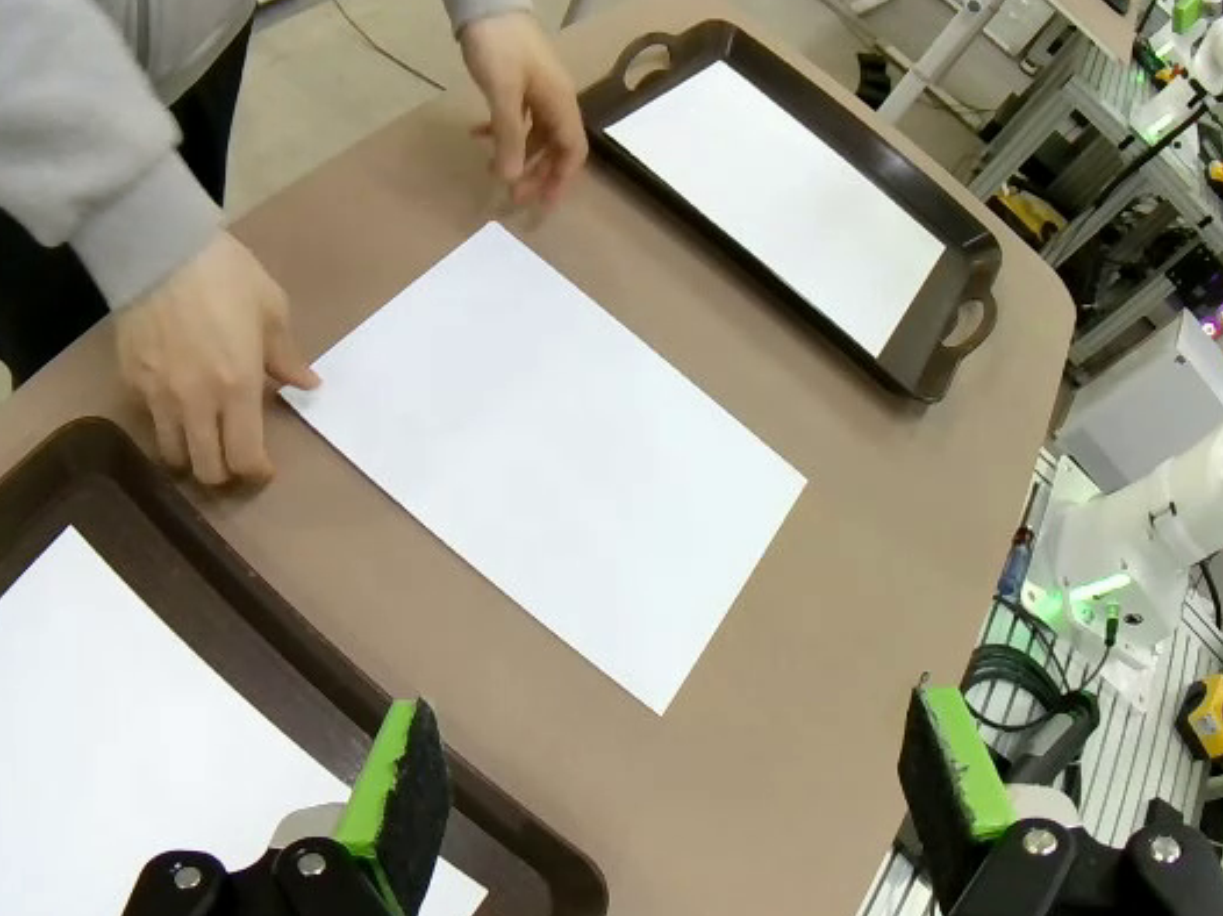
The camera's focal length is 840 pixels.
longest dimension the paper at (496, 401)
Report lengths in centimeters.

29.6

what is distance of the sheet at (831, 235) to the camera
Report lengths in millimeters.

731

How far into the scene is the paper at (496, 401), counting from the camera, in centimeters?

52.7

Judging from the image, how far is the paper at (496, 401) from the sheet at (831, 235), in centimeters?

37.0

